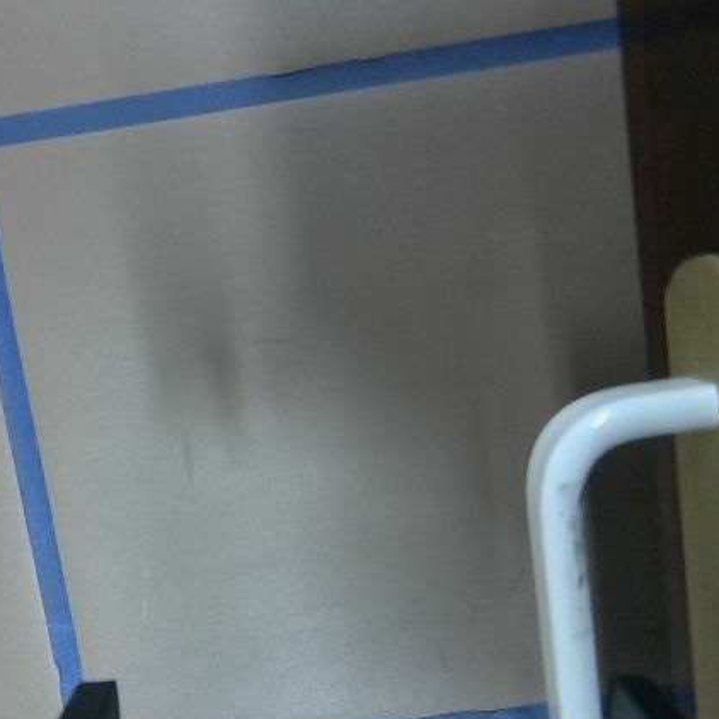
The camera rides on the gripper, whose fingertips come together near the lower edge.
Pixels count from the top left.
(1) How far must the end effector travel sideways and vertically to aim directly at the white handle at (x=609, y=418)?
(A) 0.055 meters to the right, then 0.055 meters up
(B) 0.055 meters to the right, then 0.055 meters down
(C) 0.055 meters to the left, then 0.055 meters down
(D) 0.055 meters to the left, then 0.055 meters up
Solution: (A)
(2) How far forward, along the gripper's axis, is the white handle at (x=609, y=418) from the tips of the jaws?
Solution: 0.017 meters.
